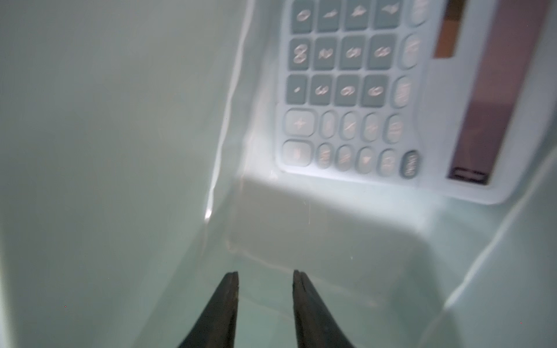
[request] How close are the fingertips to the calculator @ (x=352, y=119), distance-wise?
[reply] 4.3 inches
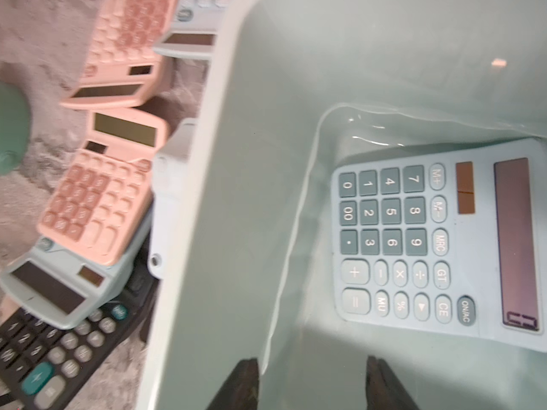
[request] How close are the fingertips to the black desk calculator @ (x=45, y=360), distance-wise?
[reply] 12.4 inches
